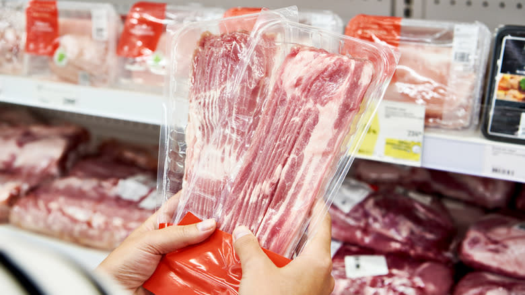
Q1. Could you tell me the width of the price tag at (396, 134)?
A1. Best guess: 7.9 centimetres.

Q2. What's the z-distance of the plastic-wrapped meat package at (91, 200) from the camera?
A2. The depth is 108.0 centimetres.

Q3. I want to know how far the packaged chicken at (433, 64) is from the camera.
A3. I'd say 79.6 centimetres.

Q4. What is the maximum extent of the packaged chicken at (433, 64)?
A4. 20.9 centimetres end to end.

